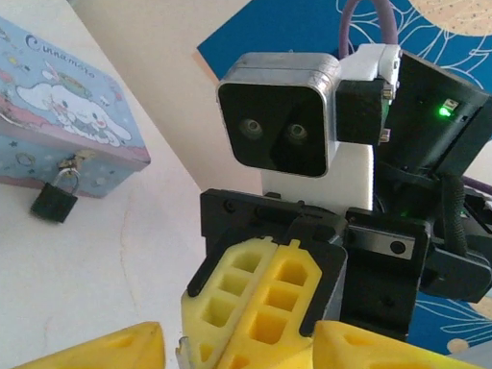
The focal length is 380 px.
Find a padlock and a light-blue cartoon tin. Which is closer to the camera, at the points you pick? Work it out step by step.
Padlock: pixel (53, 205), depth ~ 34.0 cm
Light-blue cartoon tin: pixel (18, 107), depth ~ 28.7 cm
Comparison: 28.7 < 34.0
Closer: light-blue cartoon tin
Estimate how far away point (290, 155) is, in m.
0.148
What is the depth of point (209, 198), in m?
0.180
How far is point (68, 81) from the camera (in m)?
0.364
